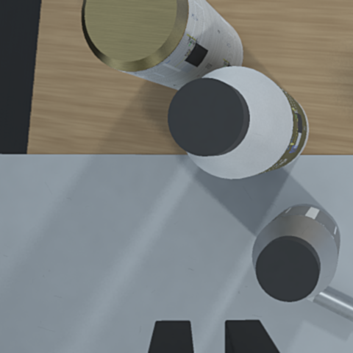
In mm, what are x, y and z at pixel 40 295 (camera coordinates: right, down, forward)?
(-105, 93, 421)

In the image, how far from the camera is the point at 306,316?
358mm

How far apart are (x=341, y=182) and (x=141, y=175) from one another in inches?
5.40

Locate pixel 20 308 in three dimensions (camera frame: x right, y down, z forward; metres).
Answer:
(-0.123, 0.103, 0.427)

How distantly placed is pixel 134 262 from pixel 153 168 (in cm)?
7.0

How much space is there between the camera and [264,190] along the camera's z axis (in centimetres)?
36.3

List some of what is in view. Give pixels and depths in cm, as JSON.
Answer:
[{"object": "bottle", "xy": [229, 120], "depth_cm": 20.4}, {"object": "battery", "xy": [338, 305], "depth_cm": 34.2}, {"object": "can", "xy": [160, 38], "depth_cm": 24.1}]

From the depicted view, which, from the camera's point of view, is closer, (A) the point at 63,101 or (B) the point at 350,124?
(B) the point at 350,124

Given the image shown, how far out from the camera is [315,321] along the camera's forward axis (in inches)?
14.05

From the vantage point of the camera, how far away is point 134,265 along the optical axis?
0.395 metres

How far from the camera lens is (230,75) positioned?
238 mm

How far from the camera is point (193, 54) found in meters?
0.267

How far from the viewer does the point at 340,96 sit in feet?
1.135

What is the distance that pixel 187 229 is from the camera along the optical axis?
15.00 inches

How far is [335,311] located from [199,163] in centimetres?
15.7

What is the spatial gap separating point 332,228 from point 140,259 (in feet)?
0.476
